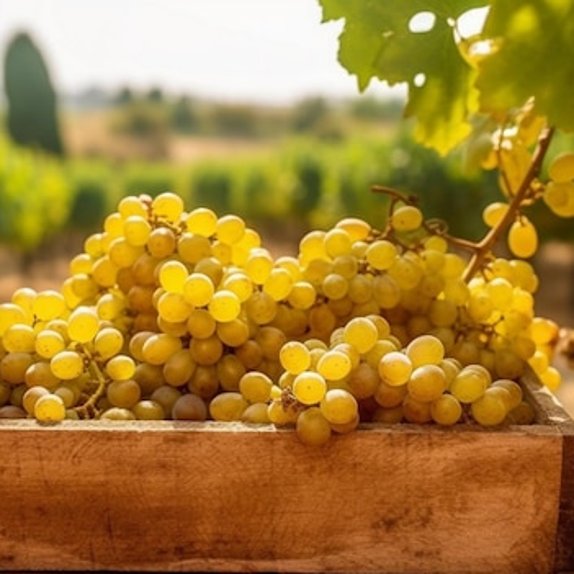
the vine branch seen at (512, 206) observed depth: 86.4 centimetres.
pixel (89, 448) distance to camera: 71.9 centimetres.
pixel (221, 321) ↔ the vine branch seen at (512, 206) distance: 20.1 centimetres.
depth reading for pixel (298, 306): 81.9 centimetres.
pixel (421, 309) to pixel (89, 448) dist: 22.9 centimetres.
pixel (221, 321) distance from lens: 78.3 centimetres.
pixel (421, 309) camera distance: 84.6 centimetres.
